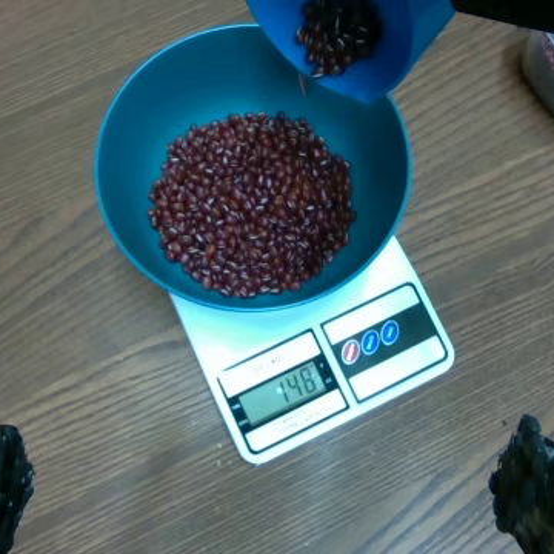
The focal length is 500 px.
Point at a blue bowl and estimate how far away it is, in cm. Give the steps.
Pixel: (220, 74)
Edges: (183, 296), (298, 85)
Span in the image = √((298 - 183)² + (296 - 85)²) = 240 px
Physical span ≈ 15.4 cm
Depth = focal length × physical span / span in the image = 500 × 15.4 / 240 = 32.1 cm
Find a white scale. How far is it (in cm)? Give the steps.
Pixel: (307, 363)
Edges: (210, 384), (420, 285)
Span in the image = √((420 - 210)² + (384 - 285)²) = 232 px
Physical span ≈ 15.2 cm
Depth = focal length × physical span / span in the image = 500 × 15.2 / 232 = 32.8 cm
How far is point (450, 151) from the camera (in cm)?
38.3
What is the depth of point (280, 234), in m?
0.306
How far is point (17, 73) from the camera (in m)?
0.400
